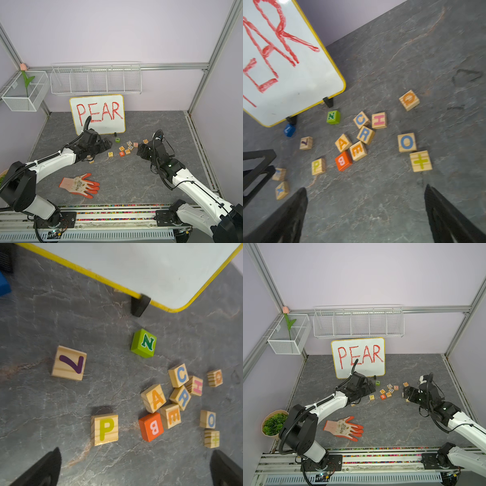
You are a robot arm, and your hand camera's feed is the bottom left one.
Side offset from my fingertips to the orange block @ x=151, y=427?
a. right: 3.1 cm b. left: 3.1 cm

a

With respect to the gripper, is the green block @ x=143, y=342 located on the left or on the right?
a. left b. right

b

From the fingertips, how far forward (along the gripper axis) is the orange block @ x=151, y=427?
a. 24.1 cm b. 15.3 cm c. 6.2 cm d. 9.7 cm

d

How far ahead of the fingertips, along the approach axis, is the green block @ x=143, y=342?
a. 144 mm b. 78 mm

a

